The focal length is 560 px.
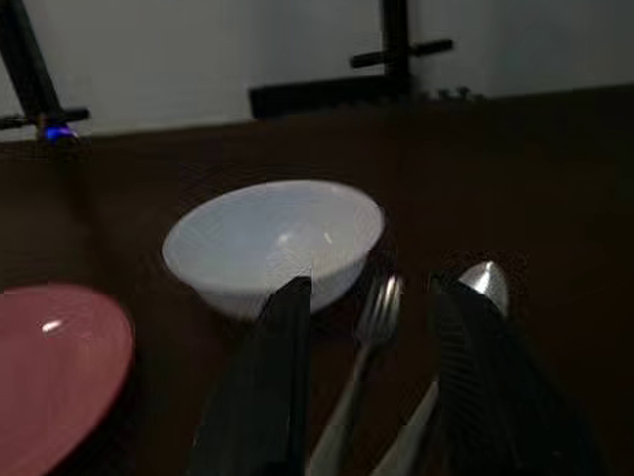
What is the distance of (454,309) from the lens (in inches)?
3.68

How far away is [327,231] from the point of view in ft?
1.219

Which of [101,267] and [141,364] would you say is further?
[101,267]

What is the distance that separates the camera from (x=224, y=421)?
0.232ft

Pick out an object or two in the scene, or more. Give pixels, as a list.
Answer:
- fork (361, 363)

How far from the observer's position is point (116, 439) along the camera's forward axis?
0.274 meters

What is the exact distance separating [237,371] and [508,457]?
3.7 centimetres

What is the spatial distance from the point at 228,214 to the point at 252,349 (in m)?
0.303

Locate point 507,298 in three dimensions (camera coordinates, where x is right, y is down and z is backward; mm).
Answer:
(112, 36, -329)

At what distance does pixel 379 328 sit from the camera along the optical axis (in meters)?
0.313

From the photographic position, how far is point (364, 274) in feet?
1.217

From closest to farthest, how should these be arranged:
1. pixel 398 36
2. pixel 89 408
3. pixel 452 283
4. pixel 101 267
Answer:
pixel 452 283 → pixel 89 408 → pixel 101 267 → pixel 398 36

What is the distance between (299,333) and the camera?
3.38 inches

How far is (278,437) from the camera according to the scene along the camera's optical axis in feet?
0.219

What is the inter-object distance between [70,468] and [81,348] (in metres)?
0.079

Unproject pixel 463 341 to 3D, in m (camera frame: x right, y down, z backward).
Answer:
(0.023, 0.016, -0.086)

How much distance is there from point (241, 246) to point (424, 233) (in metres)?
0.135

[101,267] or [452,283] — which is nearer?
[452,283]
